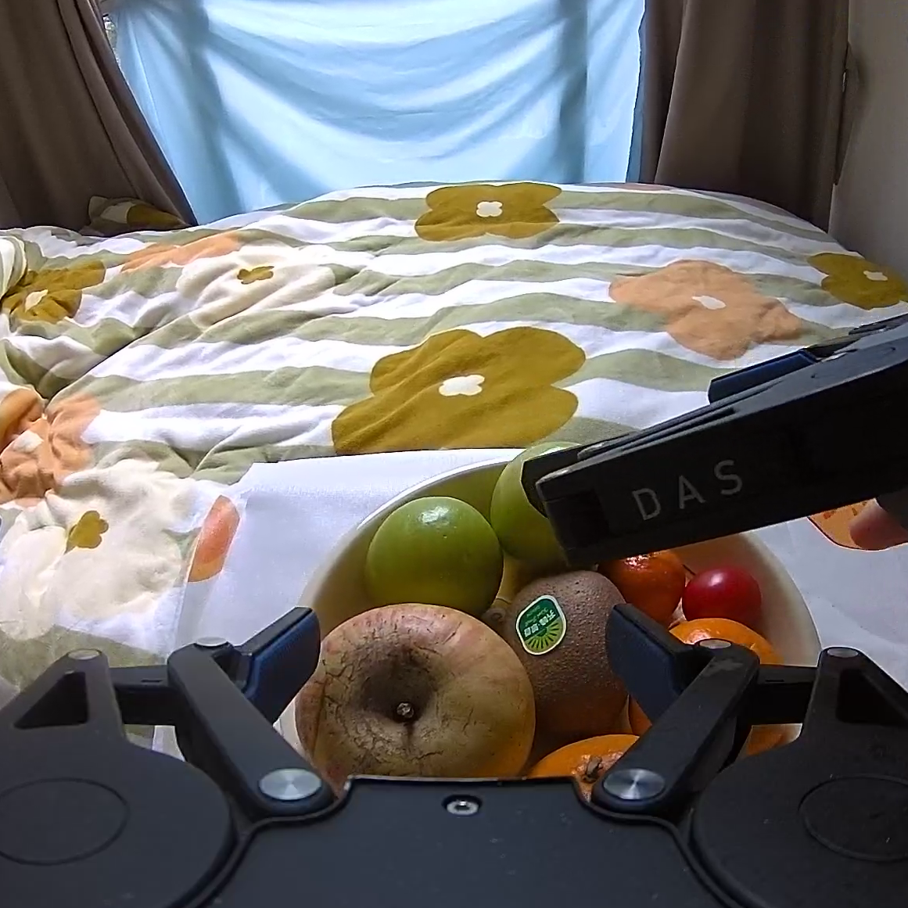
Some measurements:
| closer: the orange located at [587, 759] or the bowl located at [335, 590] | The orange |
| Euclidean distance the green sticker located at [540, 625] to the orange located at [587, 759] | 5.2 centimeters |
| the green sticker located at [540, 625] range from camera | 19.0 centimeters |
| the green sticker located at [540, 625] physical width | 1.7 centimeters |
